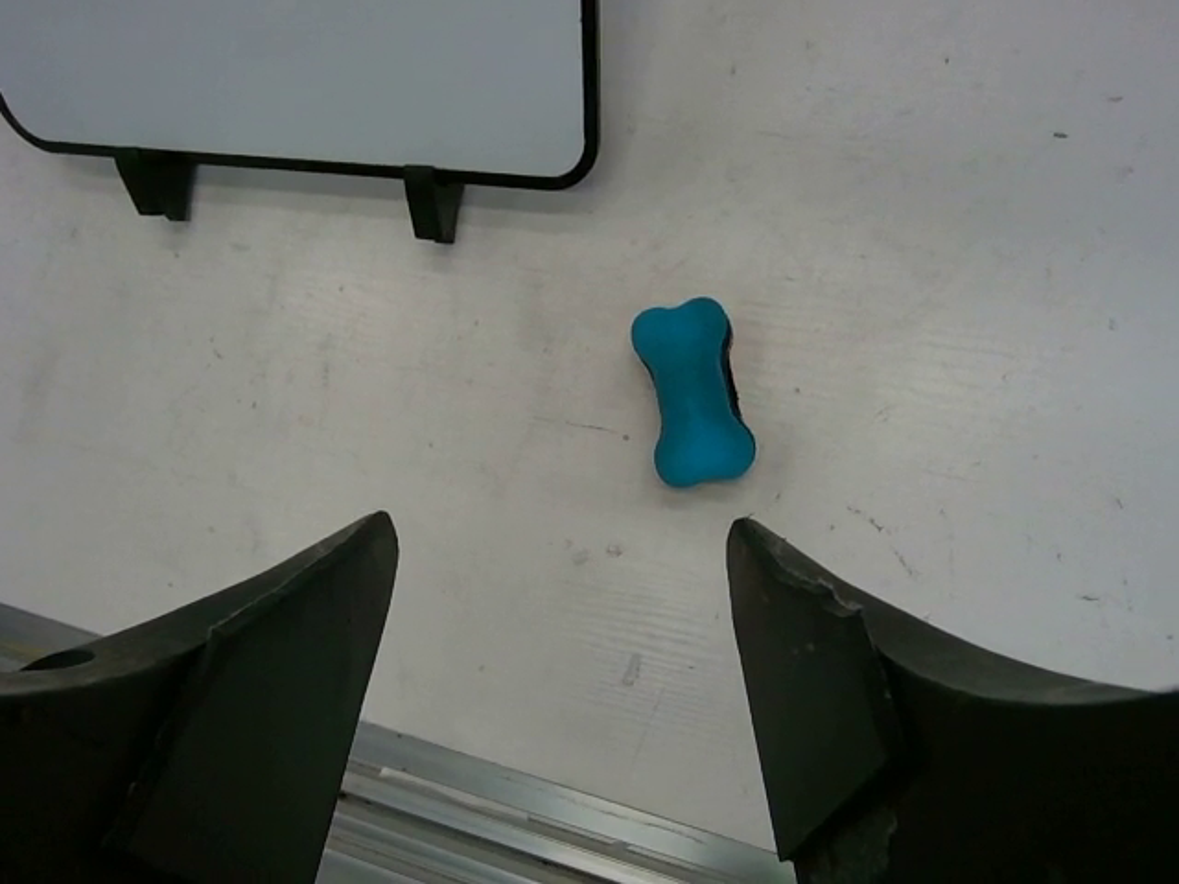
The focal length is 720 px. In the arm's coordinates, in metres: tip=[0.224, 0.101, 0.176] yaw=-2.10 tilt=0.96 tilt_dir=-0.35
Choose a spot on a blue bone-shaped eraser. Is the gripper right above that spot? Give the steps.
Blue bone-shaped eraser: at (682, 341)
Spot straight below the gripper: (667, 511)
Offset right in the picture: about 0.009 m
Offset up in the picture: about 0.067 m
Picture right, in the arm's axes = (cos(yaw), sin(yaw)) = (cos(-2.10), sin(-2.10)) = (-0.505, -0.863)
Picture up, in the arm's axes = (-sin(yaw), cos(yaw)) = (0.863, -0.505)
Move = offset right * picture right + offset up * picture up = 0.009 * (-0.505, -0.863) + 0.067 * (0.863, -0.505) = (0.053, -0.042) m
Target = tip + move = (0.224, 0.101) + (0.053, -0.042) = (0.277, 0.059) m
Distance to move = sqrt(0.053^2 + (-0.042)^2) = 0.068 m
Lined up (within 0.02 m)? 0.068 >= 0.02, so no
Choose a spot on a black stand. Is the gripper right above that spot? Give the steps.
Black stand: at (431, 197)
Spot straight below the gripper: (667, 511)
Offset right in the picture: about -0.093 m
Offset up in the picture: about 0.130 m
Picture right, in the arm's axes = (cos(yaw), sin(yaw)) = (cos(-2.10), sin(-2.10)) = (-0.505, -0.863)
Picture up, in the arm's axes = (-sin(yaw), cos(yaw)) = (0.863, -0.505)
Move = offset right * picture right + offset up * picture up = -0.093 * (-0.505, -0.863) + 0.130 * (0.863, -0.505) = (0.159, 0.015) m
Target = tip + move = (0.224, 0.101) + (0.159, 0.015) = (0.383, 0.116) m
Distance to move = sqrt(0.159^2 + 0.015^2) = 0.160 m
Lined up (within 0.02 m)? 0.160 >= 0.02, so no
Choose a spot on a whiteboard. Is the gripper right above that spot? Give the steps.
Whiteboard: at (472, 87)
Spot straight below the gripper: (667, 511)
Offset right in the picture: about -0.066 m
Offset up in the picture: about 0.163 m
Picture right, in the arm's axes = (cos(yaw), sin(yaw)) = (cos(-2.10), sin(-2.10)) = (-0.505, -0.863)
Picture up, in the arm's axes = (-sin(yaw), cos(yaw)) = (0.863, -0.505)
Move = offset right * picture right + offset up * picture up = -0.066 * (-0.505, -0.863) + 0.163 * (0.863, -0.505) = (0.174, -0.025) m
Target = tip + move = (0.224, 0.101) + (0.174, -0.025) = (0.398, 0.076) m
Distance to move = sqrt(0.174^2 + (-0.025)^2) = 0.176 m
Lined up (within 0.02 m)? 0.176 >= 0.02, so no
